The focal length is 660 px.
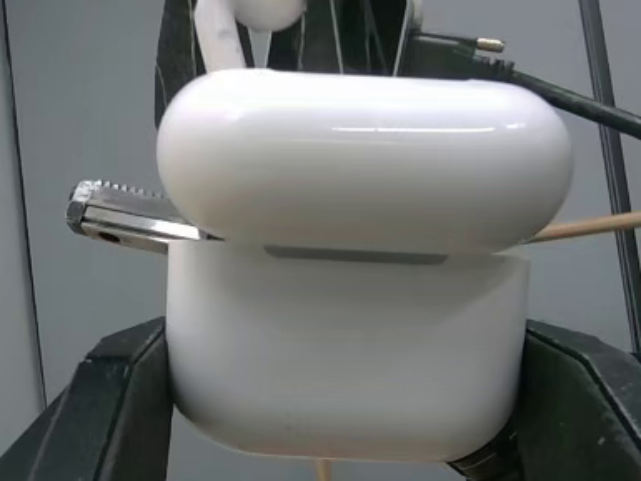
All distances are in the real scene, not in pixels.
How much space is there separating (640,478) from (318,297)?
1.63 inches

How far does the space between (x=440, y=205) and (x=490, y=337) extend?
0.022 meters

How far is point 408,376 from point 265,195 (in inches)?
1.26

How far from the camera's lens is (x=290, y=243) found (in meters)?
0.079

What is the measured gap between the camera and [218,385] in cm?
8.5

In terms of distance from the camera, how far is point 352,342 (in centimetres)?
8.6

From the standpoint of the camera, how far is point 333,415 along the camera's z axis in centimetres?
8.5

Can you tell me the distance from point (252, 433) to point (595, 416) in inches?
1.64

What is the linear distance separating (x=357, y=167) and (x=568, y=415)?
0.125 feet

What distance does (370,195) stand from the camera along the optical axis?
0.241 feet

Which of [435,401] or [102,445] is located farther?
[435,401]

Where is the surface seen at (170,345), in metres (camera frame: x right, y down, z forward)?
(-0.021, 0.015, 0.090)

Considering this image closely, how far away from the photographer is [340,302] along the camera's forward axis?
85mm

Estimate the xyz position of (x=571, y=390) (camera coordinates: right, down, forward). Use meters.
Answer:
(0.029, 0.018, 0.077)

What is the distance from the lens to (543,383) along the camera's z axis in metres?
0.085

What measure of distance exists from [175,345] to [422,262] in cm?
3.5

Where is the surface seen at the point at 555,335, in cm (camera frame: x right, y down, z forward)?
(3.0, 1.2, 8.5)

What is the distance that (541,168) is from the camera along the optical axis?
7.4 centimetres

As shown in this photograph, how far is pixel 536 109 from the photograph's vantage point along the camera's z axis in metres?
0.075
